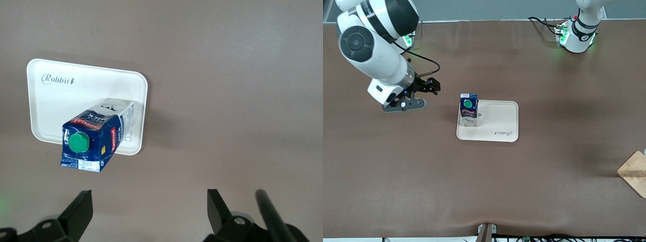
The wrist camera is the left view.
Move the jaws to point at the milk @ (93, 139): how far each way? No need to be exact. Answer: Left by 10 cm; up by 2 cm.
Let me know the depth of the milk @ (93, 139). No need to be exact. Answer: 31 cm.
